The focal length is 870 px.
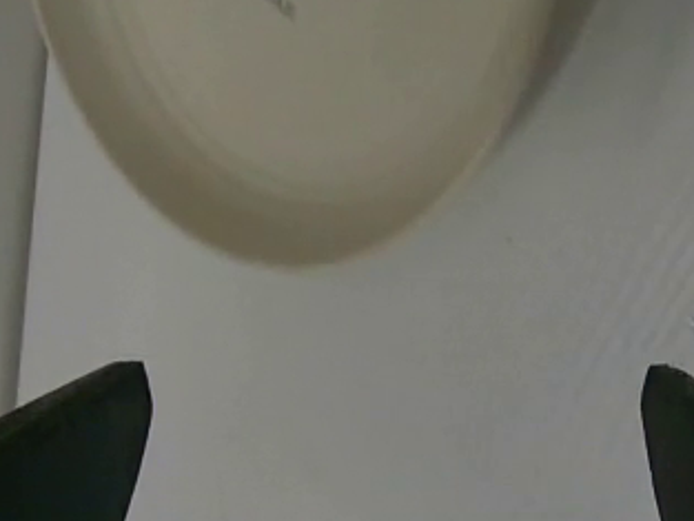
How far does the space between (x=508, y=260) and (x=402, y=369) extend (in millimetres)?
57

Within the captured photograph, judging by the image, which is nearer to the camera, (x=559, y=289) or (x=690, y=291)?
(x=690, y=291)

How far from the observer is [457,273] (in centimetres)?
24.9

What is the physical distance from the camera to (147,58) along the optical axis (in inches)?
11.95

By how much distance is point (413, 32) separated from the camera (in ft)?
0.763

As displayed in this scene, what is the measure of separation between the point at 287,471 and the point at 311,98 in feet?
0.461

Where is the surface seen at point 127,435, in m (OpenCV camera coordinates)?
(-0.035, 0.028, 0.144)

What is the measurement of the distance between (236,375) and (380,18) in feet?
0.491

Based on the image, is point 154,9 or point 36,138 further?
point 36,138

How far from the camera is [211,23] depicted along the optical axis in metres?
0.283

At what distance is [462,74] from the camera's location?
226mm

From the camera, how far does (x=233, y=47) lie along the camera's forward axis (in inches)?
11.01

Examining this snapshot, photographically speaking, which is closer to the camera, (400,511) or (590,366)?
(590,366)

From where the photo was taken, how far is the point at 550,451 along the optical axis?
244mm

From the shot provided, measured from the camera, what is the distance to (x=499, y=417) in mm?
253

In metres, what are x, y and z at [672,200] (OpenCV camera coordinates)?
(0.078, -0.014, 0.202)

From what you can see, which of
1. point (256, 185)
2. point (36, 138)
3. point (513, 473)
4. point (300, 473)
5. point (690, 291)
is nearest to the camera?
point (690, 291)

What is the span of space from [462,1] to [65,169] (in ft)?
0.680

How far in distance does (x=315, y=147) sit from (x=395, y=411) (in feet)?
0.287

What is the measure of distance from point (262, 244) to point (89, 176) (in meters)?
0.117

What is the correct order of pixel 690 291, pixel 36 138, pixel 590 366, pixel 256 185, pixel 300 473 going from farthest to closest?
pixel 36 138
pixel 300 473
pixel 256 185
pixel 590 366
pixel 690 291

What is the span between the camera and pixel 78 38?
309 millimetres

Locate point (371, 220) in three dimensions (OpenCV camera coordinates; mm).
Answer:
(7, -11, 248)
